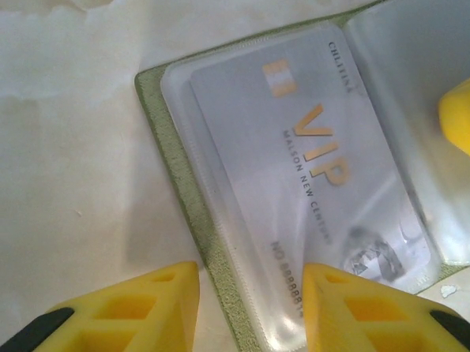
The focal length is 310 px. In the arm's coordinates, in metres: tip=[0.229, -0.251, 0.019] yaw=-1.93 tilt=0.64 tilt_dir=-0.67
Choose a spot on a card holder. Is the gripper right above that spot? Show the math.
Card holder: at (188, 194)
Where the gripper would land: (246, 275)
Offset right in the image: about -0.019 m
Offset up in the image: about 0.026 m
Image right, in the arm's axes = (cos(yaw), sin(yaw)) = (cos(-1.93), sin(-1.93)) = (-0.352, -0.936)
Image up, in the arm's axes = (-sin(yaw), cos(yaw)) = (0.936, -0.352)
Move = offset right * image right + offset up * image up = -0.019 * (-0.352, -0.936) + 0.026 * (0.936, -0.352) = (0.031, 0.009) m
Goal = tip + move = (0.229, -0.251) + (0.031, 0.009) = (0.260, -0.242) m
Length of the move = sqrt(0.031^2 + 0.009^2) = 0.032 m
Lined up (within 0.02 m)? 0.032 >= 0.02, so no
